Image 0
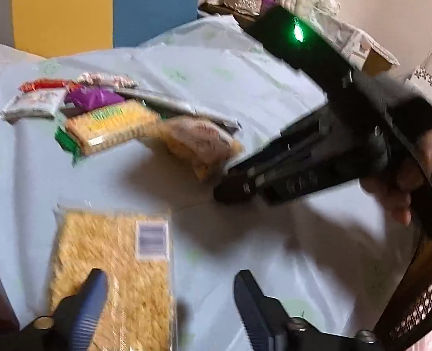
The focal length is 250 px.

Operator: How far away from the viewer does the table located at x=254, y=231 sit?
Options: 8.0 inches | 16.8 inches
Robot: 8.0 inches
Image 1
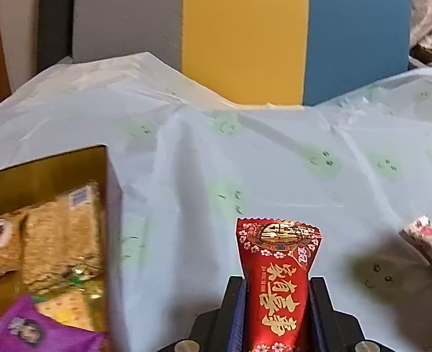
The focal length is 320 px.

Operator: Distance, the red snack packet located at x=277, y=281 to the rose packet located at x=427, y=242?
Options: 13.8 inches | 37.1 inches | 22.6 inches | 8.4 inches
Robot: 8.4 inches
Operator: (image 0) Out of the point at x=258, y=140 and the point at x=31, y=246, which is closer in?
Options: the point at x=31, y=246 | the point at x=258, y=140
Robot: the point at x=31, y=246
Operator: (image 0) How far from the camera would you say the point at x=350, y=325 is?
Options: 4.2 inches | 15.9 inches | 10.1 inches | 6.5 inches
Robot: 6.5 inches
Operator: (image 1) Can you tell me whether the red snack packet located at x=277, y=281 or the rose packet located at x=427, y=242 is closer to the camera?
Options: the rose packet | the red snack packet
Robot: the red snack packet
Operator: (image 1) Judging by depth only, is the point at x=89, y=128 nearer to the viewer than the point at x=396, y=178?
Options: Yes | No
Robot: No
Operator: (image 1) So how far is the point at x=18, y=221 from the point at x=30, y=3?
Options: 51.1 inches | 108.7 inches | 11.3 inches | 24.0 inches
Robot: 51.1 inches
